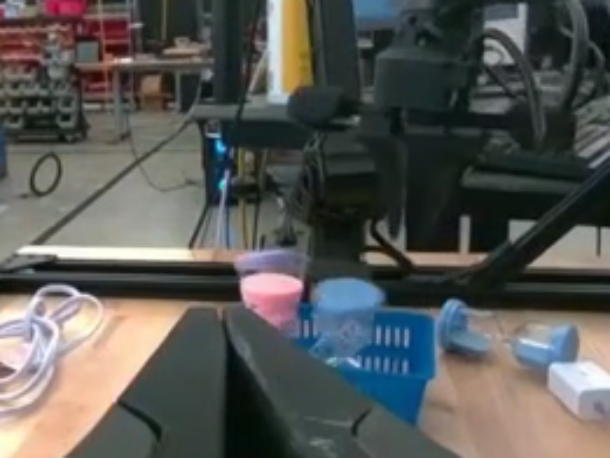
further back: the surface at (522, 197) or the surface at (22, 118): The surface at (22, 118).
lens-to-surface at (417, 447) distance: 70 mm.
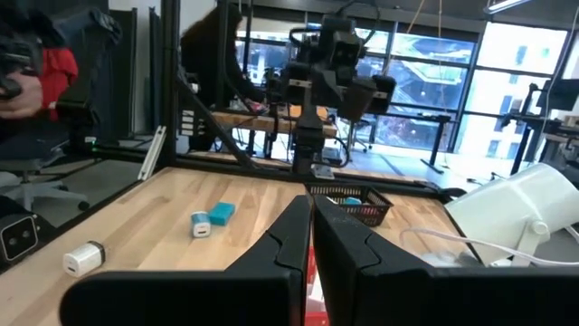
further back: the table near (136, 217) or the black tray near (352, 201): The black tray.
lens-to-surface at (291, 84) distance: 482 mm.
